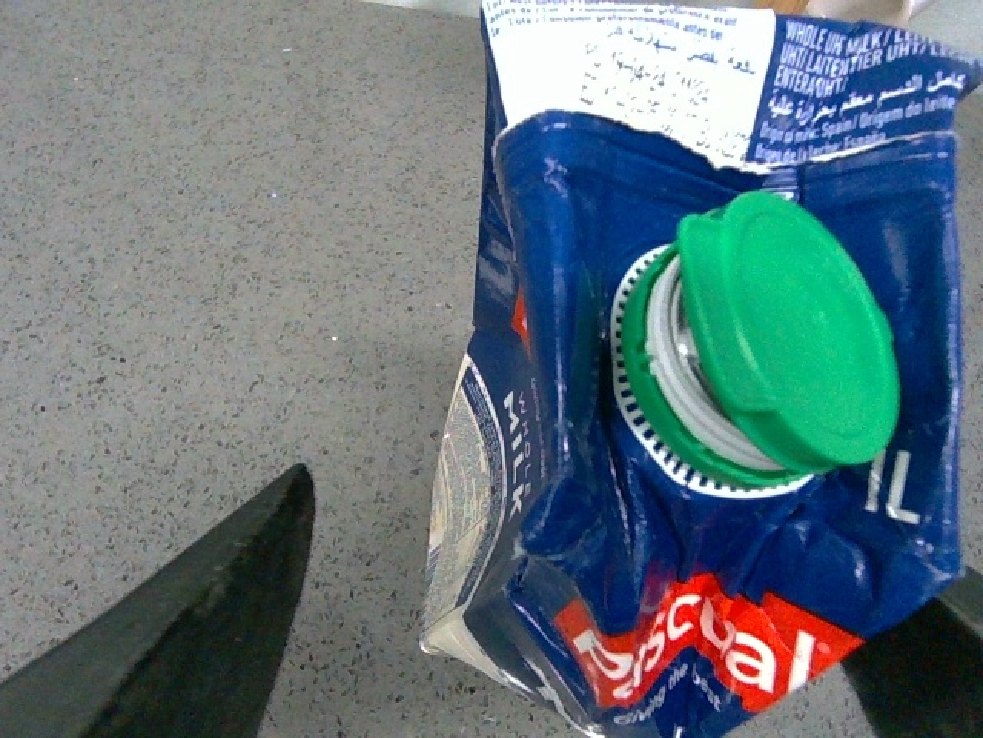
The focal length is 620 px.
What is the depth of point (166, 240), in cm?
30.1
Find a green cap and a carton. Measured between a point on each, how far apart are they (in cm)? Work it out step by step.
Green cap: at (784, 346), depth ~ 5.9 cm
Carton: at (691, 463), depth ~ 6.6 cm
Difference across the image ~ 1.4 cm
Depth difference = 6.6 - 5.9 = 0.7 cm
Distance = sqrt(difference across the image**2 + depth difference**2) = sqrt(1.4**2 + 0.7**2) = 1.6 cm
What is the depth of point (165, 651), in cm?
6.2
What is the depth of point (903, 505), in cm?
6.7
